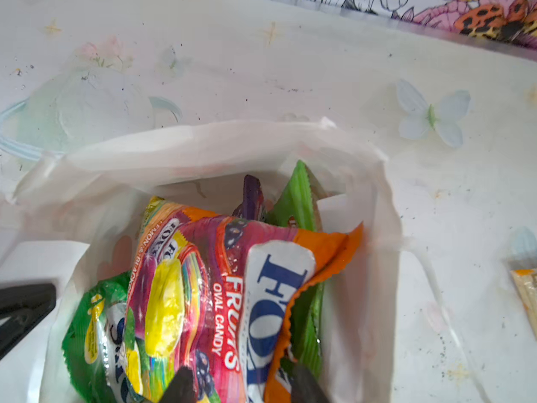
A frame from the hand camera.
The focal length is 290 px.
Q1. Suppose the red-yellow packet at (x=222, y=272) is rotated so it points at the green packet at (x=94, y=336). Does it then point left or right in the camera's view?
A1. left

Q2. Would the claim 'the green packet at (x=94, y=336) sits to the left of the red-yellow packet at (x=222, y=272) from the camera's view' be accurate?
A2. yes

